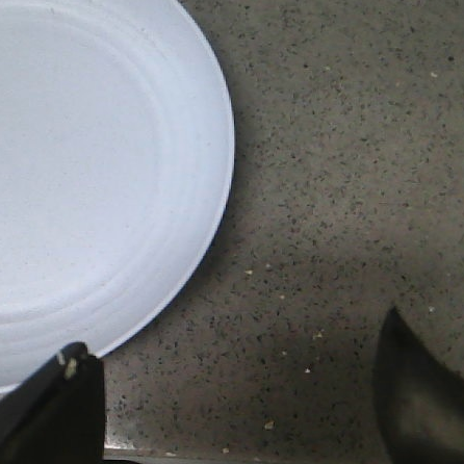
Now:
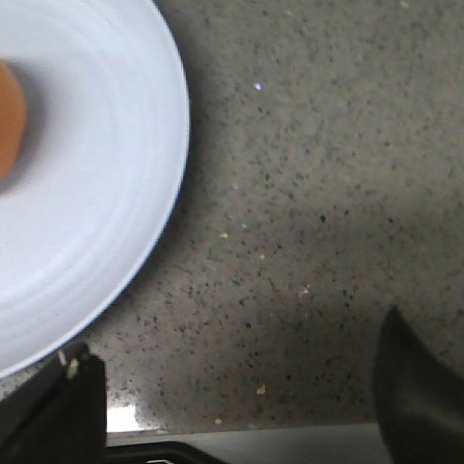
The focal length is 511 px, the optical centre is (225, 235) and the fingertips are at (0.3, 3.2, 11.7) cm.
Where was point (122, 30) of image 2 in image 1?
[174, 65]
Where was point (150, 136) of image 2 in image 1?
[191, 169]
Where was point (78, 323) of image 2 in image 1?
[111, 341]
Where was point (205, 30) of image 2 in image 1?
[249, 75]
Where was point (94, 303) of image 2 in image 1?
[126, 324]
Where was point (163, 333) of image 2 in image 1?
[182, 359]
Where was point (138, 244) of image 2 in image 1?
[172, 272]
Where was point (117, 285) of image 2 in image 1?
[152, 310]
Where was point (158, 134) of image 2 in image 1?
[199, 168]
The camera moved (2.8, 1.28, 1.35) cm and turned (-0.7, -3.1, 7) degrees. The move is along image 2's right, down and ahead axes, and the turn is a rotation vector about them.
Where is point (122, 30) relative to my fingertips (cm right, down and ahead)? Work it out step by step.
Same point in image 1: (174, 65)
Lens distortion: small
Corrected for the turn = (174, 65) rotated by (0.7, 3.1, -7) degrees = (181, 65)
Parallax in x = 181 − 122 = 59 px
Pixels from centre = 181 − 225 = -44 px
Depth = (focal length × move right − pixels from centre × move ahead) ÷ parallax = (511 × 2.8 − (-44) × 1.35) ÷ 59 = (1430.8 − (-59.4)) ÷ 59 = 1490.2 ÷ 59 = 25.3 cm
Right of the camera = (x − centre x) × depth ÷ focal length = (122 − 225) × 25.3 ÷ 511 = -5.1 cm
Down from the camera = (y − centre y) × depth ÷ focal length = (30 − 235) × 25.3 ÷ 511 = -10.1 cm
From the fingertips = (right, down, depth) − fingertips = (-5.1, -10.1, 25.3) − (0.3, 3.2, 11.7) = (-5.4, -13.3, 13.6) cm
Between the fingers? no
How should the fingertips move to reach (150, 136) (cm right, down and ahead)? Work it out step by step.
Same point in image 1: (191, 169)
Lens distortion: small
Corrected for the turn = (191, 169) rotated by (0.7, 3.1, -7) degrees = (210, 166)
Parallax in x = 210 − 150 = 60 px
Pixels from centre = 210 − 225 = -15 px
Depth = (focal length × move right − pixels from centre × move ahead) ÷ parallax = (511 × 2.8 − (-15) × 1.35) ÷ 60 = (1430.8 − (-20.25)) ÷ 60 = 1451.05 ÷ 60 = 24.2 cm
Right of the camera = (x − centre x) × depth ÷ focal length = (150 − 225) × 24.2 ÷ 511 = -3.6 cm
Down from the camera = (y − centre y) × depth ÷ focal length = (136 − 235) × 24.2 ÷ 511 = -4.7 cm
From the fingertips = (right, down, depth) − fingertips = (-3.6, -4.7, 24.2) − (0.3, 3.2, 11.7) = (-3.9, -7.9, 12.5) cm
Between the fingers? no
